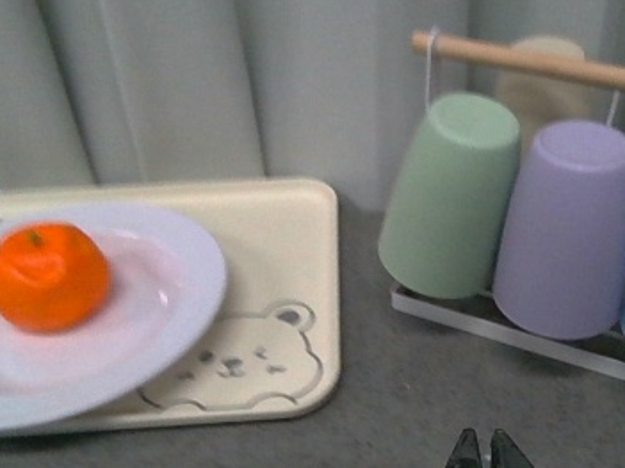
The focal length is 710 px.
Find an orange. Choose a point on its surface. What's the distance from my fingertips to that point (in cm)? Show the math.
Where the fingertips would meet: pixel (462, 447), depth ≈ 10.0 cm
Orange: pixel (47, 271), depth ≈ 44.3 cm
Forward = object depth − fingertip depth = 44.3 − 10.0 = 34.3 cm
Right of the fingertips ≈ -23.3 cm
Down from the fingertips ≈ -3.3 cm
Total distance = √(forward² + right² + down²) = √(34.3² + (-23.3)² + (-3.3)²) = 41.6 cm
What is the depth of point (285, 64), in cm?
55.0
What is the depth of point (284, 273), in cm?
53.7
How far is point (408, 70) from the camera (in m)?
0.537
